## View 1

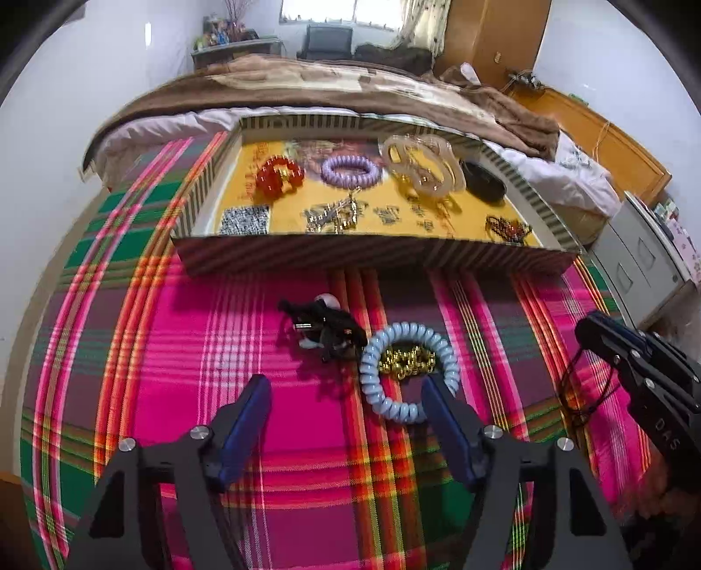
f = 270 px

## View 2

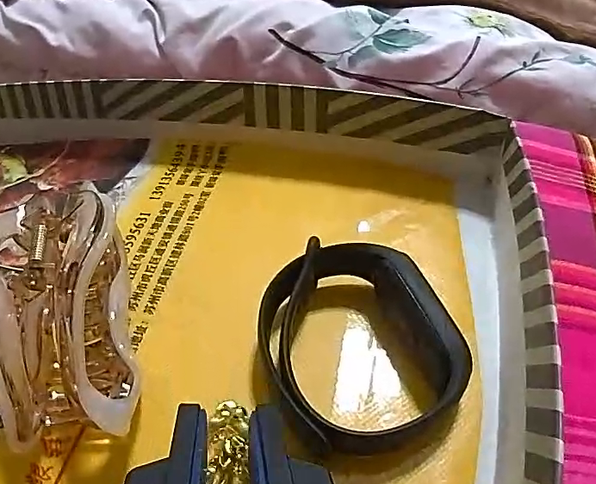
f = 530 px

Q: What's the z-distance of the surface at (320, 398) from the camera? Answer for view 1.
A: Roughly 12.4 cm from the viewpoint.
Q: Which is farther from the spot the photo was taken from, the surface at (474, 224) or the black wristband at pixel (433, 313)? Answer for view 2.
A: The surface at (474, 224), I'd say.
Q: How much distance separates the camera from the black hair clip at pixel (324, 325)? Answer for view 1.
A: 12.8 cm or so.
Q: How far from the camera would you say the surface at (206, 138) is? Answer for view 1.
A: Somewhere near 28.0 cm.
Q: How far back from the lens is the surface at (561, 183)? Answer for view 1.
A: About 60.0 cm from the camera.
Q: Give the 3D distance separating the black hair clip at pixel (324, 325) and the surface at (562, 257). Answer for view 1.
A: Best guess: 21.1 cm.
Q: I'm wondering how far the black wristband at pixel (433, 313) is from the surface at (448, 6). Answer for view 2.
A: ~44.4 cm
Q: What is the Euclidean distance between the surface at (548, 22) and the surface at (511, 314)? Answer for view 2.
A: Estimated: 46.6 cm.
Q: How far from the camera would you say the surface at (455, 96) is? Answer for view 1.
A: Estimated at 107.9 cm.
